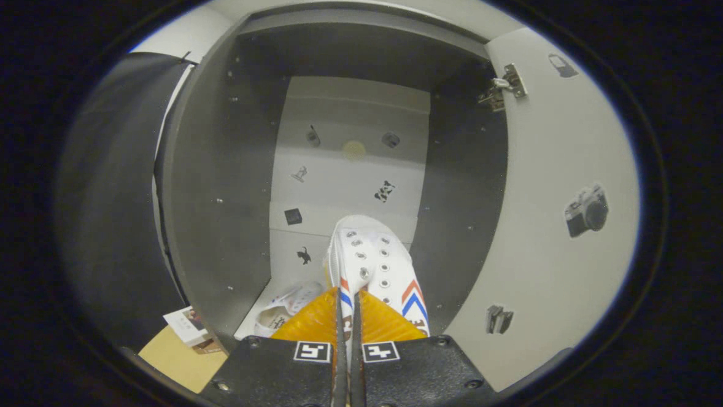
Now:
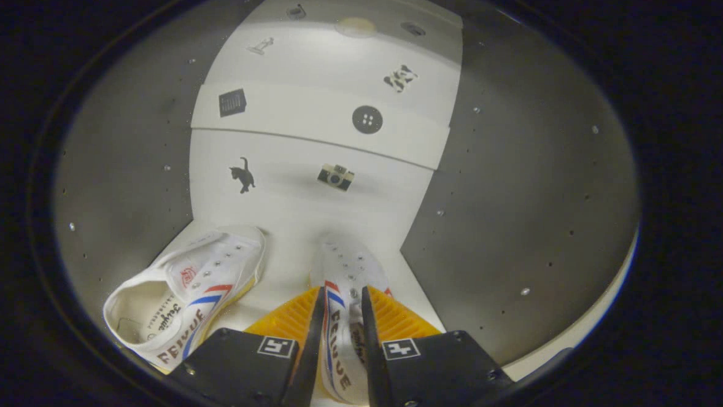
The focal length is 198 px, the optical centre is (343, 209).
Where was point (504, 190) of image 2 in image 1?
[436, 258]
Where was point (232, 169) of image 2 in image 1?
[298, 252]
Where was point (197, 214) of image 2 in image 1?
[276, 275]
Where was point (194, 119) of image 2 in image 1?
[270, 223]
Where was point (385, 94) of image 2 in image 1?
[376, 205]
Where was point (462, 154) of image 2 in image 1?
[422, 235]
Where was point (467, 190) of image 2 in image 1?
[423, 256]
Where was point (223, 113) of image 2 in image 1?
[289, 222]
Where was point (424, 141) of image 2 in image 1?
[402, 228]
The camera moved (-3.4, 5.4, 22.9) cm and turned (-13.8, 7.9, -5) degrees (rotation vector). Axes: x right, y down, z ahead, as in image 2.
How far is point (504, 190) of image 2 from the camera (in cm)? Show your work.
In image 1: (436, 258)
Lens distortion: too large to triangulate
Depth by eye ≈ 14.0 cm
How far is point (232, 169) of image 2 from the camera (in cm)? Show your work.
In image 1: (298, 252)
Lens distortion: too large to triangulate
Depth by eye ≈ 21.8 cm
